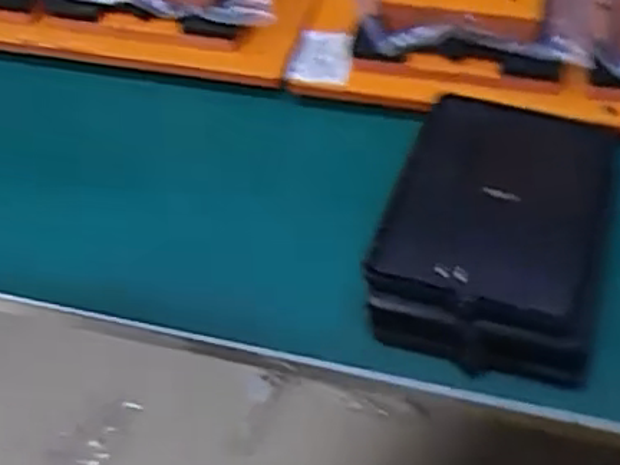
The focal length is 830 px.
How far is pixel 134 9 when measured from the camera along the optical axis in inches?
23.98

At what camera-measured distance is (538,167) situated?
49.3 centimetres

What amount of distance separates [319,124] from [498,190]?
15.1 cm

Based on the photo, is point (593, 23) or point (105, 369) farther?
point (105, 369)

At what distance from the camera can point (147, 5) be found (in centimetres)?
60.4

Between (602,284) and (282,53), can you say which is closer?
(602,284)

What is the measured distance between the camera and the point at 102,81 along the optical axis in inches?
24.64

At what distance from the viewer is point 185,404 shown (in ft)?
4.314

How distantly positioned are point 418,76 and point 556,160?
0.118m

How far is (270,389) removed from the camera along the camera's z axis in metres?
1.299

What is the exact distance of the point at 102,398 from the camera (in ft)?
4.296

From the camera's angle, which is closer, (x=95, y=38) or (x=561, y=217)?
(x=561, y=217)

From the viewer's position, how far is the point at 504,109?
0.534 meters

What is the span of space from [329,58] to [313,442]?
32.20 inches

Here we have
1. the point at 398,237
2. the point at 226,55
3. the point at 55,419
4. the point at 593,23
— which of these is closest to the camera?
the point at 398,237

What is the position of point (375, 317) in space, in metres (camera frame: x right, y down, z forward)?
(0.036, 0.047, 0.454)

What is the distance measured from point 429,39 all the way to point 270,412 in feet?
2.820

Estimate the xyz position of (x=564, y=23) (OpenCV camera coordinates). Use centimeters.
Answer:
(16.6, -13.6, 53.6)

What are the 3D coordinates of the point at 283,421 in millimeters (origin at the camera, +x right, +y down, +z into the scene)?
(-41, 292, 1293)

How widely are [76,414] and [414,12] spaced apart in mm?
960

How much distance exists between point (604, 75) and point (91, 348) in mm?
985

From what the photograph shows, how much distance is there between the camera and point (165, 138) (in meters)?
0.608

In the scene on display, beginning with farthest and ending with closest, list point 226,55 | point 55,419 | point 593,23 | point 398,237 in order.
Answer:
point 55,419 > point 226,55 > point 593,23 > point 398,237
